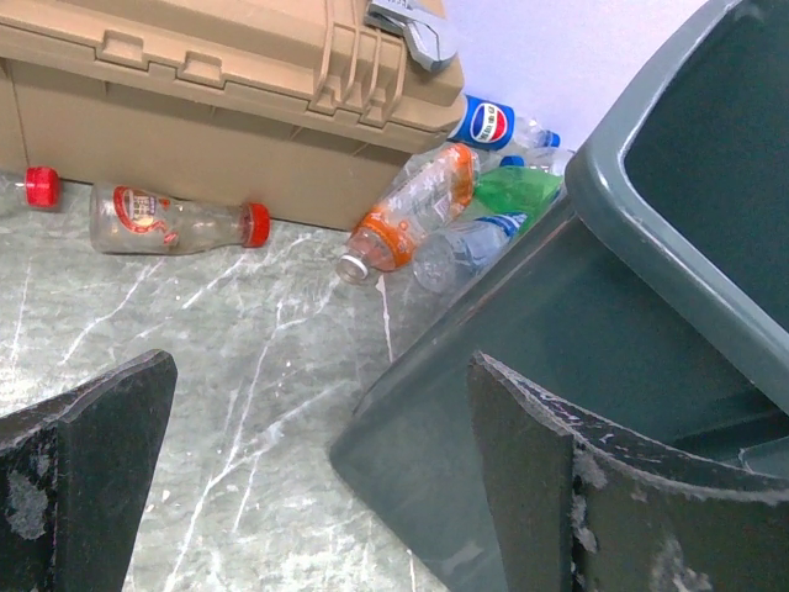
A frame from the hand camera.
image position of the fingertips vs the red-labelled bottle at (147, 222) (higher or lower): lower
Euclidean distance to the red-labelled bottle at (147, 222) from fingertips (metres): 0.320
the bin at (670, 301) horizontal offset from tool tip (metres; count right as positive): +0.099
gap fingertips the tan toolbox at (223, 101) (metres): 0.276
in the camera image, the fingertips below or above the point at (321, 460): above
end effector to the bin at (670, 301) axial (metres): 0.014
